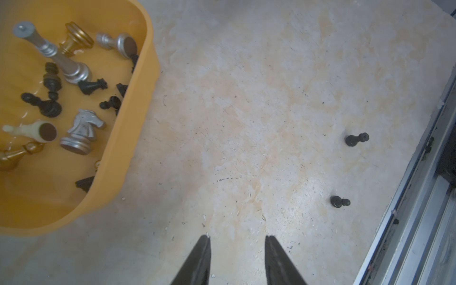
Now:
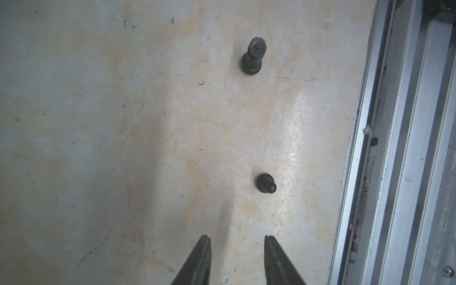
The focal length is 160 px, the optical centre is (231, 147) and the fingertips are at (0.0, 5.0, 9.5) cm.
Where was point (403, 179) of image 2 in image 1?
[410, 253]
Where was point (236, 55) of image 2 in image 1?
[345, 133]
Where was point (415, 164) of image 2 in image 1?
[419, 246]
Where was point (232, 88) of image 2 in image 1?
[337, 146]
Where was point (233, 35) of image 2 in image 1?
[346, 124]
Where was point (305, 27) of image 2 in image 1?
[379, 141]
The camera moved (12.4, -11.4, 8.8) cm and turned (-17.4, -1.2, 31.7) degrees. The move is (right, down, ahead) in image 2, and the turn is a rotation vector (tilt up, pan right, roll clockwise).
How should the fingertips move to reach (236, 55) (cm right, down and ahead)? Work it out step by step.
Match in image 1: (345, 133)
Lens distortion: small
Without the rotation = (345, 133) rotated by (17.4, 1.2, -31.7) degrees = (324, 12)
Parallax in x = 324 − 236 = 88 px
Pixels from centre = 324 − 231 = 93 px
Depth = (focal length × move right − pixels from centre × move ahead) ÷ parallax = (160 × 12.4 − 93 × 8.8) ÷ 88 = (1984 − 818.4) ÷ 88 = 1165.6 ÷ 88 = 13.2 cm
Right of the camera ≈ 0.4 cm
Down from the camera ≈ -7.2 cm
From the fingertips = (right, down, depth) − fingertips = (0.4, -7.2, 13.2) − (0.0, 5.0, 9.5) = (0.4, -12.2, 3.7) cm
Between the fingers? no
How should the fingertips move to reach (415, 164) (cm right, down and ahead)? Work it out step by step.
Match in image 1: (419, 246)
Lens distortion: small, but non-square pixels can throw off triangulation
Estimated depth ≈ 14.3 cm
Right of the camera ≈ 16.6 cm
Down from the camera ≈ 1.4 cm
From the fingertips = (right, down, depth) − fingertips = (16.6, 1.4, 14.3) − (0.0, 5.0, 9.5) = (16.6, -3.6, 4.8) cm
Between the fingers? no
